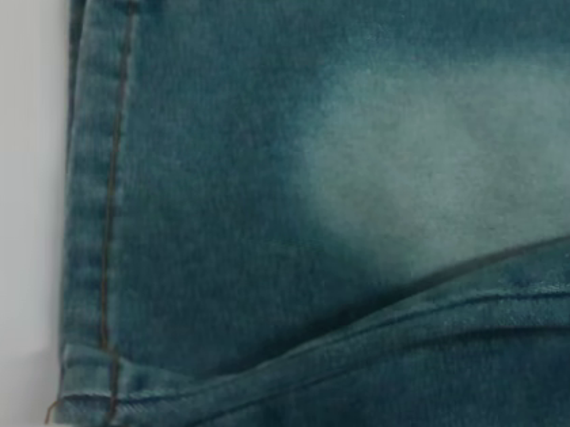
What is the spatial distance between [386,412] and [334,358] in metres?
0.02

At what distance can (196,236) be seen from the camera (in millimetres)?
266

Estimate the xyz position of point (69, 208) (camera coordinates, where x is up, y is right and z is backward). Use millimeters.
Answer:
(2, -68, -267)

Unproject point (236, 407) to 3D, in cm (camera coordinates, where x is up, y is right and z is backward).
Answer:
(-5.7, -1.4, -24.1)

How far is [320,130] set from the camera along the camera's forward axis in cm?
28.6

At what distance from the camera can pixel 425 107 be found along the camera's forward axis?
0.965 ft

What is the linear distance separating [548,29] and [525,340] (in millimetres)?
127

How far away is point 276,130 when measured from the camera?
0.28 m

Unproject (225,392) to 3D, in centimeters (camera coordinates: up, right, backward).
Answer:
(-5.2, -1.7, -24.2)

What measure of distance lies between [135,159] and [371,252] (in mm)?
84

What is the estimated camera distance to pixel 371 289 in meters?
0.26

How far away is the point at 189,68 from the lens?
293 millimetres

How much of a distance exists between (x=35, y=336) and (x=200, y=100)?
96mm

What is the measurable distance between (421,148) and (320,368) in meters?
0.09

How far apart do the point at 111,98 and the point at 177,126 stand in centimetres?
2.4

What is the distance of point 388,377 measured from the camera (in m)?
0.25

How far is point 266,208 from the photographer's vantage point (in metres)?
0.27

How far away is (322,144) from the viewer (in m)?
0.28
